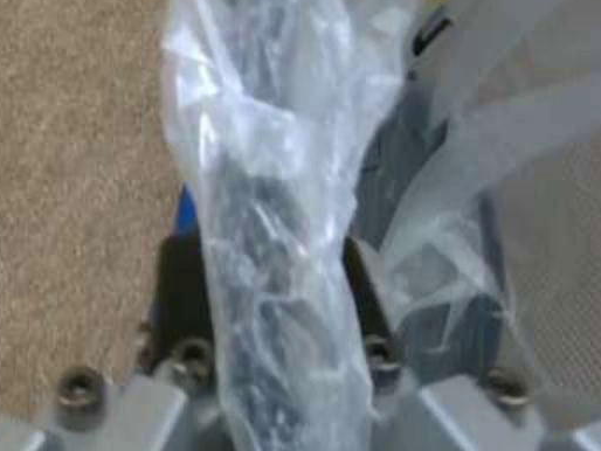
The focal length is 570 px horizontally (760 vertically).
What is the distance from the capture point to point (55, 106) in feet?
0.980

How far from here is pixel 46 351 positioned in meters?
0.286

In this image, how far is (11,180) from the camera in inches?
11.34

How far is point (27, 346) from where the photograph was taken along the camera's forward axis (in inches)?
11.15

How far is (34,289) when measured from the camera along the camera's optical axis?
0.287 meters

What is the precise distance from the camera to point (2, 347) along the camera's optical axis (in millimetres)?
279

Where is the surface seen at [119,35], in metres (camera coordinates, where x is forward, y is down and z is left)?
(0.314, -0.081, 0.103)

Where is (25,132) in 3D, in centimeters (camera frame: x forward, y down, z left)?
(29.2, -3.8, 15.0)

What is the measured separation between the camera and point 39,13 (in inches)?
11.83

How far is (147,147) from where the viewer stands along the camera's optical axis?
0.313 meters

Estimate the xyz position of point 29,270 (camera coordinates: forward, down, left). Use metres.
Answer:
(0.287, 0.018, 0.145)

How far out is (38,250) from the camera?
0.289 meters
